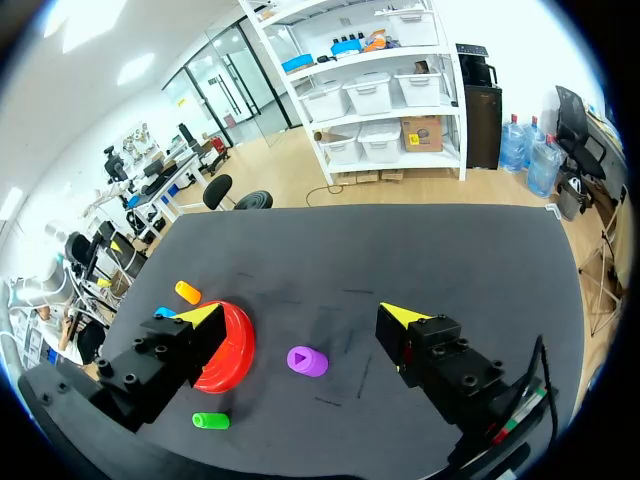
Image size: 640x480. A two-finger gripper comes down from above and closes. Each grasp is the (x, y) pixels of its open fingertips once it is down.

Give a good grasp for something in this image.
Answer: [[184, 303], [195, 285]]

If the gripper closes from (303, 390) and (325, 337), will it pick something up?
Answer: Yes

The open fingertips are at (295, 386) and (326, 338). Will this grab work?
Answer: Yes

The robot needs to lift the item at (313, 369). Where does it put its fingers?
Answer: [[301, 381], [318, 343]]

